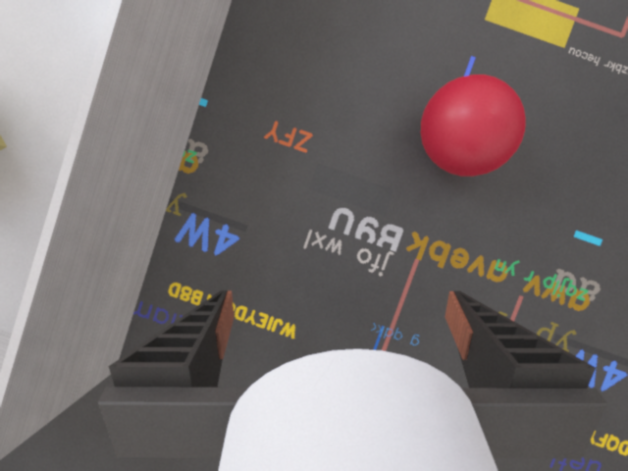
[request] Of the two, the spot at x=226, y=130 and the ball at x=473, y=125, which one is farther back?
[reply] the spot at x=226, y=130
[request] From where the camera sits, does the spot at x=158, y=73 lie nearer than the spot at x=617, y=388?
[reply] yes
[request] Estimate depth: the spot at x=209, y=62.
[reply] approximately 8.1 inches
